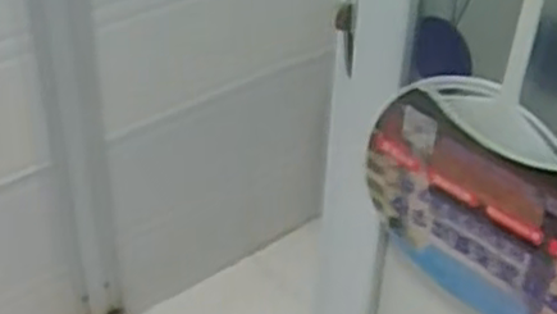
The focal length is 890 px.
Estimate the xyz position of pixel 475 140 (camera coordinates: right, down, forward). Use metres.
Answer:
(0.141, -0.012, 0.629)

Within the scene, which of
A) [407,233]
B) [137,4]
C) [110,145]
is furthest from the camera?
[110,145]

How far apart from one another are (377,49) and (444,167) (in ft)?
1.77

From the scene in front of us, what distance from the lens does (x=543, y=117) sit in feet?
1.89

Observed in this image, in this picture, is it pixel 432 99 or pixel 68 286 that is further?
pixel 68 286

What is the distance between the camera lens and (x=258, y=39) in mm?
1538

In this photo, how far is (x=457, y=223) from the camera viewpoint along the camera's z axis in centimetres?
67.5

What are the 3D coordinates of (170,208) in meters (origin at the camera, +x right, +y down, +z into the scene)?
(-0.190, 0.091, 1.615)

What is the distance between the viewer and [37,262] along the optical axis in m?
1.49

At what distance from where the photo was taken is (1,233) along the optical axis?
141.3cm

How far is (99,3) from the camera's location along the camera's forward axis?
1.32 metres

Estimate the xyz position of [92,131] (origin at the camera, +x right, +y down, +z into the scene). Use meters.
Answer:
(-0.295, -0.041, 1.455)

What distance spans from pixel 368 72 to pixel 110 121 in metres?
0.46

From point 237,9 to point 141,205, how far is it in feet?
1.26

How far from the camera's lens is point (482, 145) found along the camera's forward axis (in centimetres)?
62.4

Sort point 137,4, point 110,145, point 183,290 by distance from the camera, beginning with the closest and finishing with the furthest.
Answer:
point 137,4
point 110,145
point 183,290

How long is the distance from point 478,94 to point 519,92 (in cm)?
4.2

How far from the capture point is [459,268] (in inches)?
27.63

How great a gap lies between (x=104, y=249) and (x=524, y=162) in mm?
1093

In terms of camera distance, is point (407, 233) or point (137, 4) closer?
point (407, 233)

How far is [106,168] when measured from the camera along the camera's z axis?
1.50 metres

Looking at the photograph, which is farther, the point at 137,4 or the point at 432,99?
the point at 137,4

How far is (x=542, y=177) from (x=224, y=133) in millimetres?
1047
